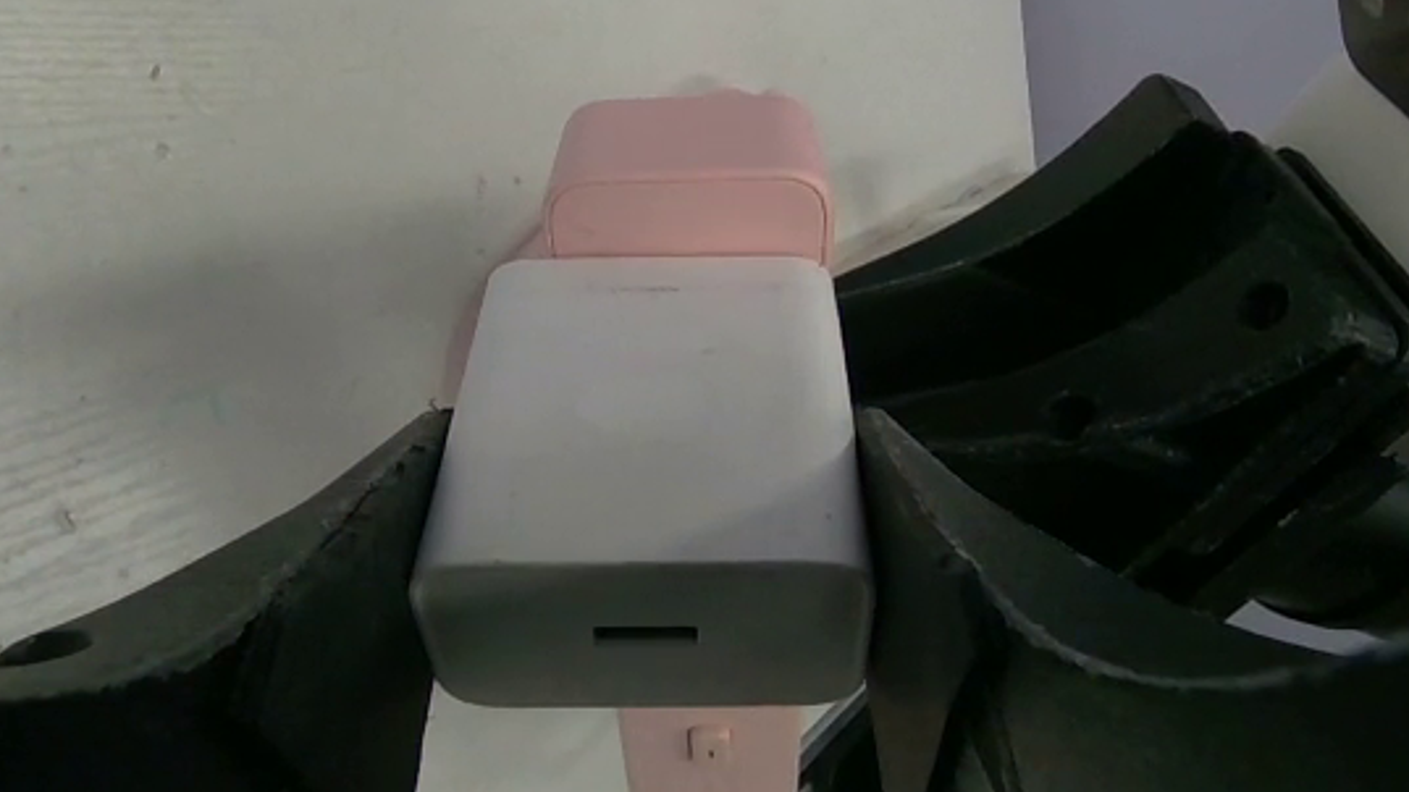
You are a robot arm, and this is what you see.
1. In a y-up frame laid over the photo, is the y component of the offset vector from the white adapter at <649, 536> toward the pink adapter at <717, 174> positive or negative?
positive
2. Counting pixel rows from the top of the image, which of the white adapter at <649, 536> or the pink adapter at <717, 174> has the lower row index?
the pink adapter
